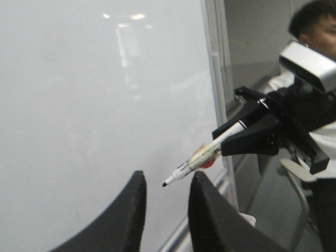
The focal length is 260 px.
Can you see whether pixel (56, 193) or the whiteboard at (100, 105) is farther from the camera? whiteboard at (100, 105)
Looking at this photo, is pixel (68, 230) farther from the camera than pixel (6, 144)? Yes
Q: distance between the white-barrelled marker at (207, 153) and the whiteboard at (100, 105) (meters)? 0.158
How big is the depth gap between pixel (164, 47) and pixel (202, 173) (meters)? 0.374
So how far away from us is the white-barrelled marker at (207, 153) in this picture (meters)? 0.318
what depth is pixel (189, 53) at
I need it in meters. 0.560
